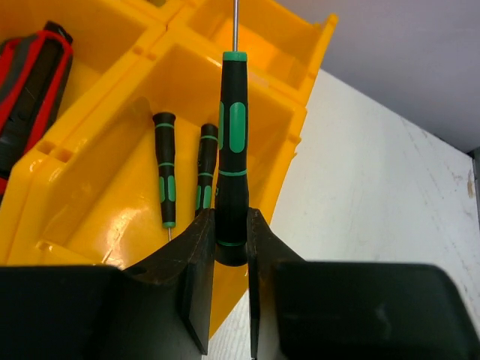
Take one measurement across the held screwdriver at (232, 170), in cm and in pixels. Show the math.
True size ~ 9.5 cm
Edges: (232, 51), (232, 265)
Apparent size = 265 - 51 = 214 px
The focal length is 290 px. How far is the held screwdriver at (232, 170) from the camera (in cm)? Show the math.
Depth = focal length * true size / apparent size = 290 * 9.5 / 214 = 12.9 cm
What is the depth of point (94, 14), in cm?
21.0
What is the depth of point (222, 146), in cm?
12.9
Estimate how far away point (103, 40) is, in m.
0.23
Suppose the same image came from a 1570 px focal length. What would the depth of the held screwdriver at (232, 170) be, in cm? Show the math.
Depth = focal length * true size / apparent size = 1570 * 9.5 / 214 = 69.7 cm
